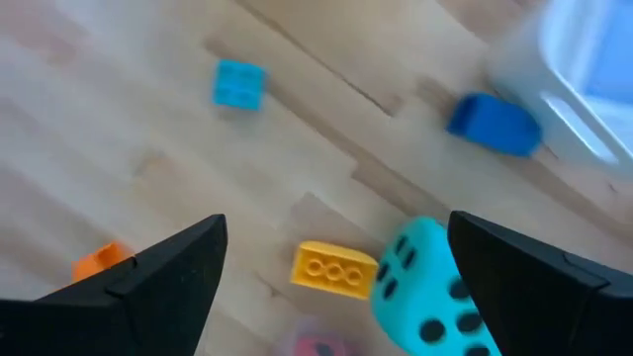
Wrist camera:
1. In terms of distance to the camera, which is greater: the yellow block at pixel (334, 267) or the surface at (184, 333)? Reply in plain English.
Given the yellow block at pixel (334, 267) and the surface at (184, 333), the farther one from the lens is the yellow block at pixel (334, 267).
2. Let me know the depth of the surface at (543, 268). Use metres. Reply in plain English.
The estimated depth of the surface at (543, 268) from the camera is 0.068 m.
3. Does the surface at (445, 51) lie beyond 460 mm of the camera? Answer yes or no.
no
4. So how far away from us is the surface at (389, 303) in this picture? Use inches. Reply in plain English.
The distance from the camera to the surface at (389, 303) is 8.7 in.
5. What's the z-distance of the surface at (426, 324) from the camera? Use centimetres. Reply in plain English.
Measured from the camera, the surface at (426, 324) is 20.1 cm away.
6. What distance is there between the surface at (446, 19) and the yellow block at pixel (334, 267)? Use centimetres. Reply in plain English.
As the crow flies, the surface at (446, 19) to the yellow block at pixel (334, 267) is 21.3 cm.
